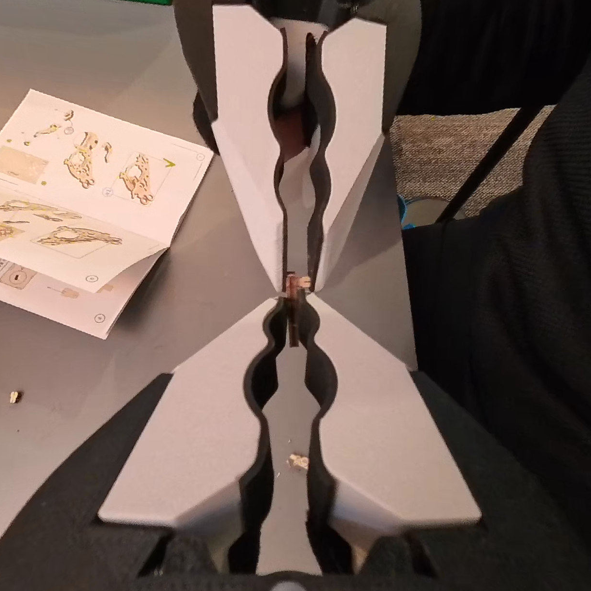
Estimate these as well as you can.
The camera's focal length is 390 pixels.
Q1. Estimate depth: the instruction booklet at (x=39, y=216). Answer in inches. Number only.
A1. 10.8

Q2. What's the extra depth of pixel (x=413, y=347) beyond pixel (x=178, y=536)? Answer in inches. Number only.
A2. 8.7

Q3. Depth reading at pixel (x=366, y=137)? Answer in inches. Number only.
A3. 6.1

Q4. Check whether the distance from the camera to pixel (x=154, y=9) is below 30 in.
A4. Yes

